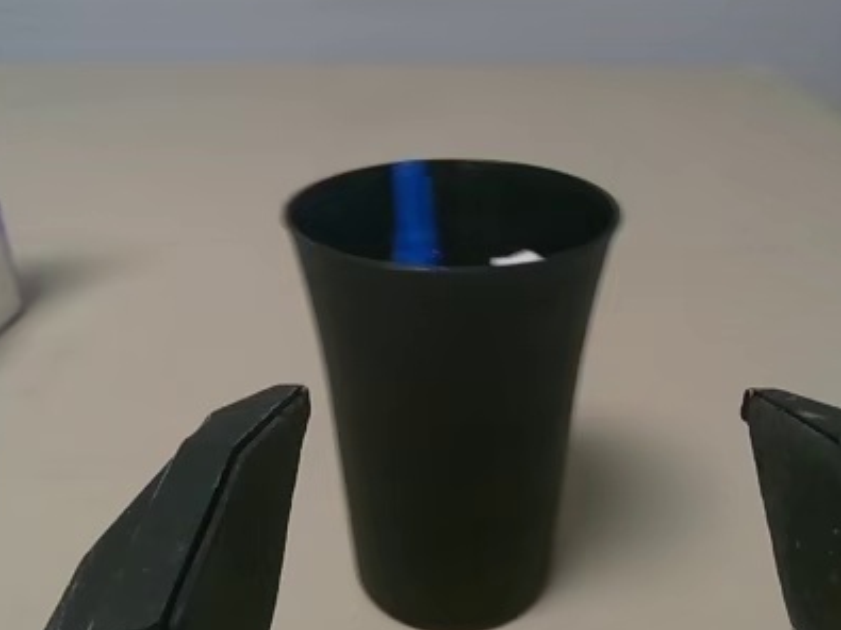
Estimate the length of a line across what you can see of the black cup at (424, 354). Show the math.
True size ≈ 12.8 cm
Endpoints: (376, 603), (462, 161)
Apparent size = √((462 − 376)² + (603 − 161)²) = 450 px
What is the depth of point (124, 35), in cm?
141.7
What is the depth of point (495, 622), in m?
0.234
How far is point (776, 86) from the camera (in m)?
0.938
